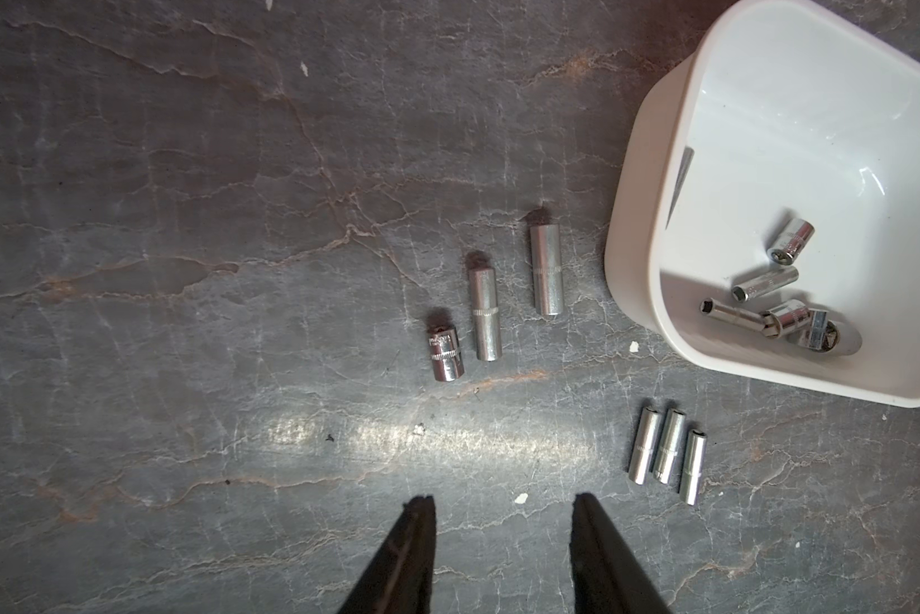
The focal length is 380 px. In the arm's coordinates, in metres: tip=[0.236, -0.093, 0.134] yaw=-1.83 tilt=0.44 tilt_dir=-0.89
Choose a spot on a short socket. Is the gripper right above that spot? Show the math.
Short socket: pixel (447, 366)
Spot straight below the gripper: (447, 374)
Error right in the image ~ 0.001 m
Error up in the image ~ 0.004 m
Image right, in the arm's axes = (cos(yaw), sin(yaw)) = (cos(-1.83), sin(-1.83)) = (-0.256, -0.967)
Image up, in the arm's axes = (-sin(yaw), cos(yaw)) = (0.967, -0.256)
Move = error right * image right + error up * image up = 0.001 * (-0.256, -0.967) + 0.004 * (0.967, -0.256) = (0.004, -0.002) m
Goal = tip + move = (0.236, -0.093) + (0.004, -0.002) = (0.240, -0.095) m
Distance to move = sqrt(0.004**2 + (-0.002)**2) = 0.004 m
Lined up (within 0.02 m)? 0.004 < 0.02, so yes
